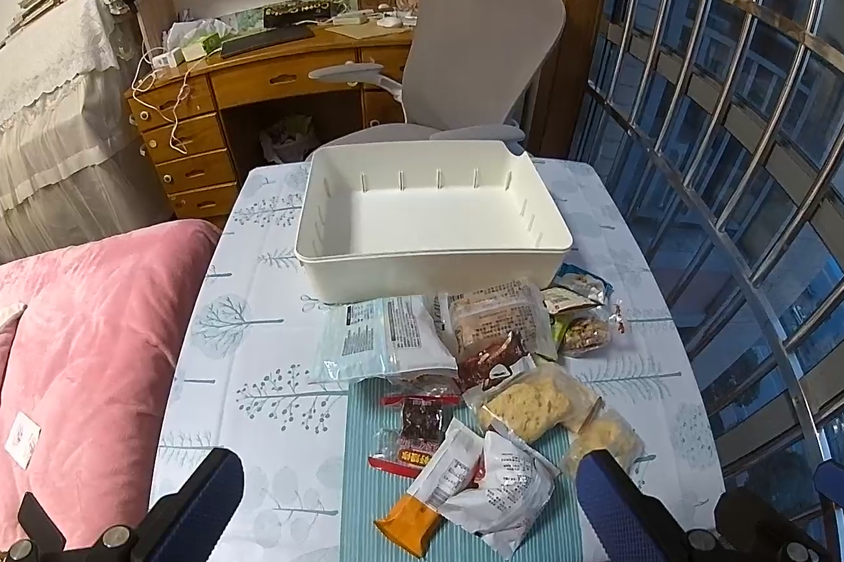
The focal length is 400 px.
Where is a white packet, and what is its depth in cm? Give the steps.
Position in the image: (380, 337)
Opposite edges: (319, 343), (437, 334)
Apparent size = sqrt((437 - 319)^2 + (343 - 334)^2) = 118 px
Real size: about 12.0 cm
Distance = focal length * real size / apparent size = 400 * 12.0 / 118 = 40.7 cm
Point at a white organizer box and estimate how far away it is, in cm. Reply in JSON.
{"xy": [413, 217], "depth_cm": 57.0}
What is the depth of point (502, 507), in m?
0.302
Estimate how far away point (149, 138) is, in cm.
109.1
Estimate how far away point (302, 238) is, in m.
0.442
